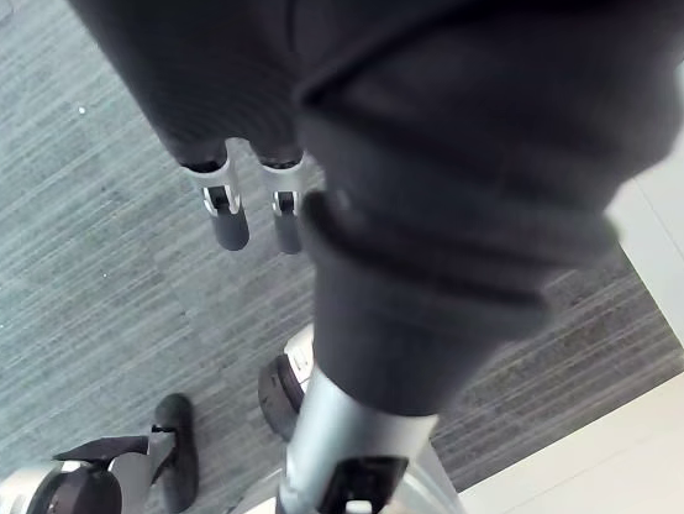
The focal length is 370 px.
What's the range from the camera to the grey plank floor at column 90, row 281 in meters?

0.589 m

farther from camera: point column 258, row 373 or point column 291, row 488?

point column 258, row 373

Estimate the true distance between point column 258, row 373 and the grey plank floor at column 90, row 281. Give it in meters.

0.299 m

